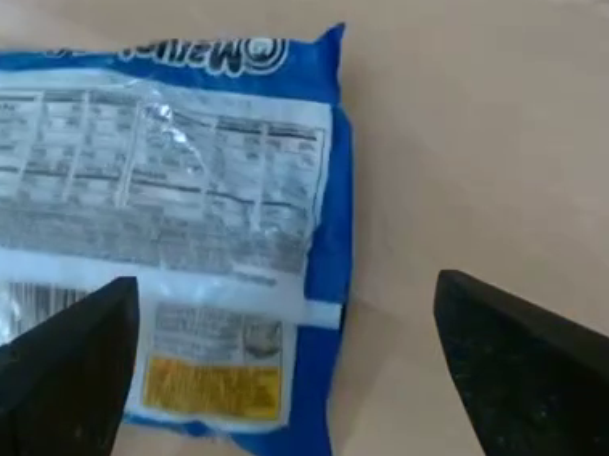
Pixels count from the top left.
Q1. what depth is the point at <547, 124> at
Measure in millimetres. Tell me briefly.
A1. 146 millimetres.

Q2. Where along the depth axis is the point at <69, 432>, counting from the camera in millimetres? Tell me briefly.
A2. About 68 millimetres.

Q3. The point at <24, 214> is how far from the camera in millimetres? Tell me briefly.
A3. It's roughly 140 millimetres from the lens.

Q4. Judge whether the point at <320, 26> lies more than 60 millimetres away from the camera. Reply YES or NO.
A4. YES

